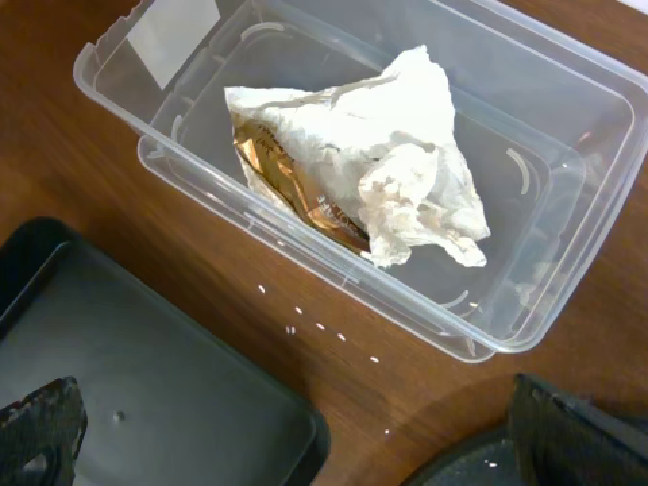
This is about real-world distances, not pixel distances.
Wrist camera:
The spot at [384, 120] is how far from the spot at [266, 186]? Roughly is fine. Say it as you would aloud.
Eleven centimetres

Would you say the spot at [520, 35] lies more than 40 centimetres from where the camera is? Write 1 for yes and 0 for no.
0

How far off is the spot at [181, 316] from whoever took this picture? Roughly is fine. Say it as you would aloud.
Thirty-three centimetres

